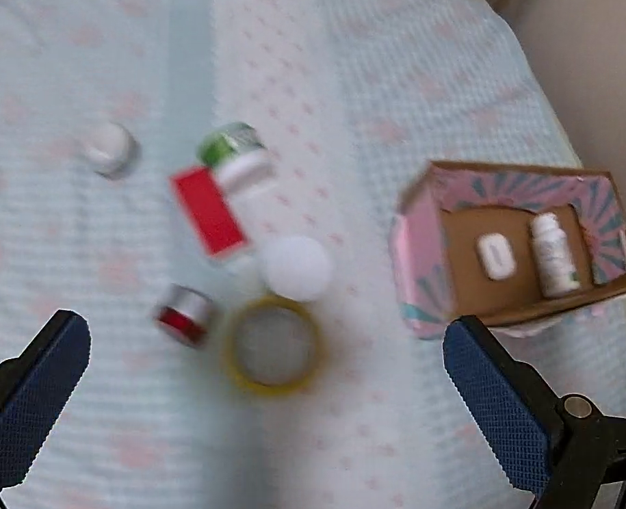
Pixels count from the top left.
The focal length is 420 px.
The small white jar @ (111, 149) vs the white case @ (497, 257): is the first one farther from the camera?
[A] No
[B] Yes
A
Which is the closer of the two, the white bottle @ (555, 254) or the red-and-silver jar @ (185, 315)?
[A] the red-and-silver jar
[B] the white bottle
A
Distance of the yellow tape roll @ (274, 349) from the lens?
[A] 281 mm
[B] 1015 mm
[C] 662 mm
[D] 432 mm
D
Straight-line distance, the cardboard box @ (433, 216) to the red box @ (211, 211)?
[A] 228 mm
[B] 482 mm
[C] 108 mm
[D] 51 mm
A
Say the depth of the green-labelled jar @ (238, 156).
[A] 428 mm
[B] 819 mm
A
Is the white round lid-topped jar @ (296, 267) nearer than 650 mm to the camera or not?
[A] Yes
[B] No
A
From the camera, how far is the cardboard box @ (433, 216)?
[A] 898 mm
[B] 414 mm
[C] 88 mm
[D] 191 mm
B
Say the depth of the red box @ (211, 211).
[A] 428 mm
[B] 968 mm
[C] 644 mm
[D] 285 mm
A
